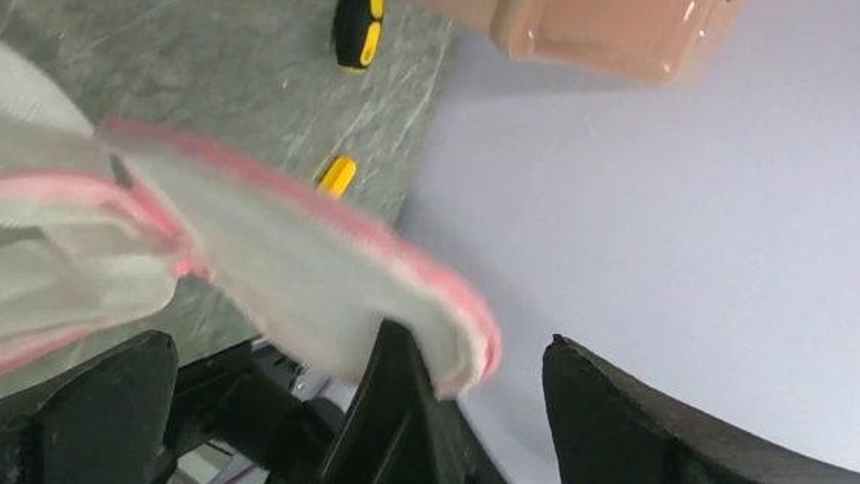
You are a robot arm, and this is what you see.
The separation between the fingertips and the yellow-and-black screwdriver located at (359, 9) measures 34.0 centimetres.
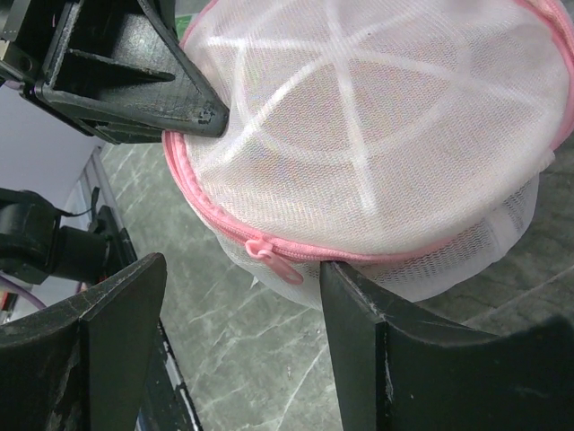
The separation between the fingertips and the laundry bag located at (405, 101) measures 8.3 centimetres.
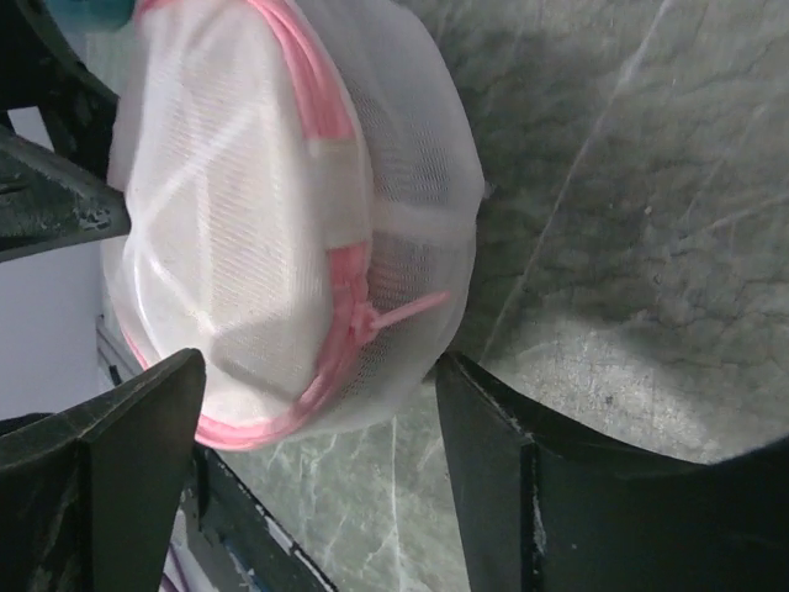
The separation between the fingertips and the laundry bag located at (297, 175) measures 5.2 centimetres.
